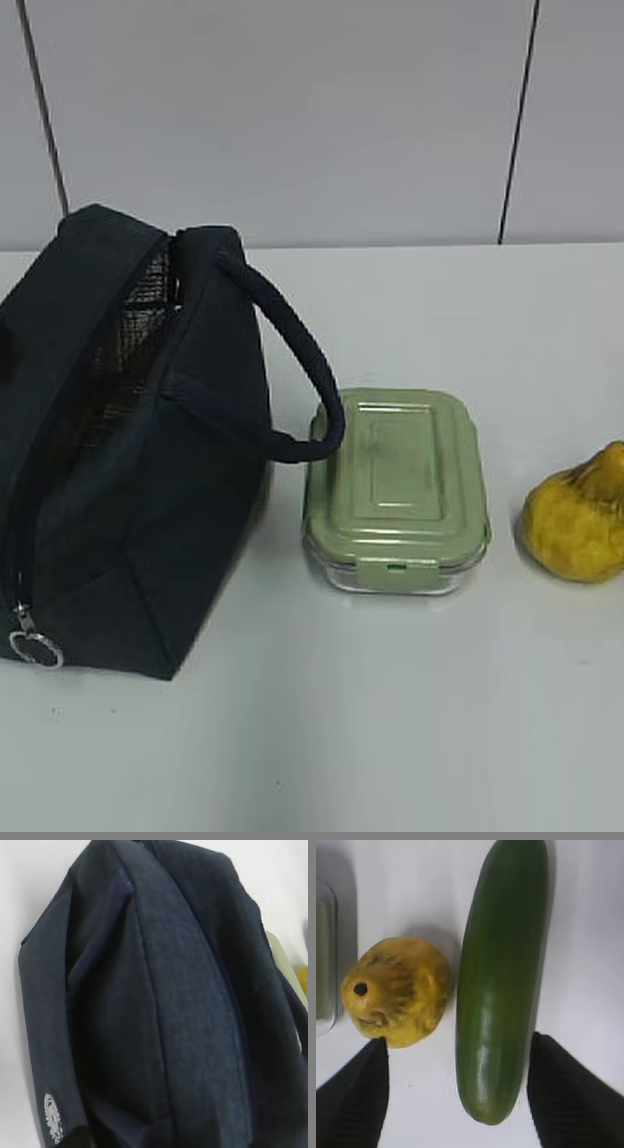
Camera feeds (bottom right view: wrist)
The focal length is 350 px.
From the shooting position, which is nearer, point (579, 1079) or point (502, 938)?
point (579, 1079)

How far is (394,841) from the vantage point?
0.836 ft

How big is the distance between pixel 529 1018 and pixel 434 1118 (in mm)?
115

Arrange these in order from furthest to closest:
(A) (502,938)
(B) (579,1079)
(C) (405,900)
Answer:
(C) (405,900), (A) (502,938), (B) (579,1079)

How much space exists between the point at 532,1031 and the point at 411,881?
5.31 inches

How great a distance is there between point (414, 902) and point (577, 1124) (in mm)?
209

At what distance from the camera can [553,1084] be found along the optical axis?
96mm

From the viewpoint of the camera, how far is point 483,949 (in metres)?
0.199

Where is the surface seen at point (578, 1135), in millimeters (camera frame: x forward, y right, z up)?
(79, 23, -31)

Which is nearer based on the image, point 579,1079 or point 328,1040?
point 579,1079

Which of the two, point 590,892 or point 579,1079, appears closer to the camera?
point 579,1079

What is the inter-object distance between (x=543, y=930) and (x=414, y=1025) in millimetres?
95

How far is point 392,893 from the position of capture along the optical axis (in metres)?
0.261

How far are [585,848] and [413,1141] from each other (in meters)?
0.240

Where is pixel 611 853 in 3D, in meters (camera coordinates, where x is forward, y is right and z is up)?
(0.201, 0.080, 0.079)

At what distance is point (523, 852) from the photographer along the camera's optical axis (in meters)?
0.192

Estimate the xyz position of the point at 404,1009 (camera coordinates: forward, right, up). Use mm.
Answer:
(206, -38, -9)

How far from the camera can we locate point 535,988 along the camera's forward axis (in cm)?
21.4

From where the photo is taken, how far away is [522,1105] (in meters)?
0.242

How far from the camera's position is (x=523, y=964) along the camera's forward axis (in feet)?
0.656

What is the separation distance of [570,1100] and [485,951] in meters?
0.125

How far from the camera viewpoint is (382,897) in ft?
0.871

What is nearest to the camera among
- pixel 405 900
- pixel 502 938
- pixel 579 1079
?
pixel 579 1079
